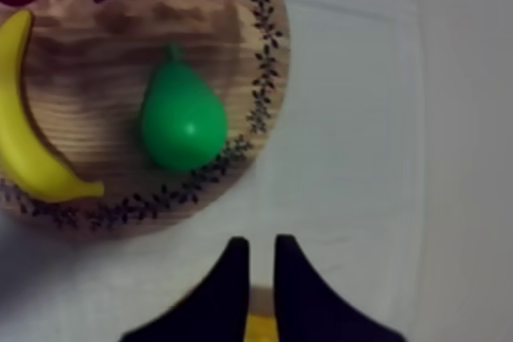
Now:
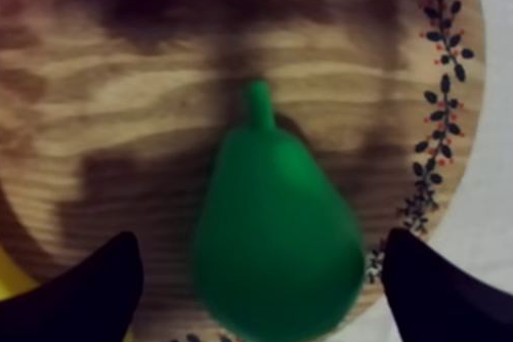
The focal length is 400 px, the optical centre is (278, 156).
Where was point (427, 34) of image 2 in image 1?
[254, 24]
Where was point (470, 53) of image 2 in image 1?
[280, 33]
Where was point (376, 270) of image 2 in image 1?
[239, 152]
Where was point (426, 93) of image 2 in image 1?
[256, 54]
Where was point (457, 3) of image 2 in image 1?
[271, 8]
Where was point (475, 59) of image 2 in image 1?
[283, 36]
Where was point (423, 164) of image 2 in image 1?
[258, 91]
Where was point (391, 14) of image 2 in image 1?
[235, 15]
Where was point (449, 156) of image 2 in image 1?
[272, 87]
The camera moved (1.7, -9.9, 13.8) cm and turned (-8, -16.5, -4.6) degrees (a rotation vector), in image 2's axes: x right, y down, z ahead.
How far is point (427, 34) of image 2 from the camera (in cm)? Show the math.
In image 1: (254, 24)
Lens distortion: too large to triangulate
Estimated depth ≈ 15.7 cm
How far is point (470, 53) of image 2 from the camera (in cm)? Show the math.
In image 1: (280, 33)
Lens distortion: too large to triangulate
Estimated depth ≈ 15.9 cm
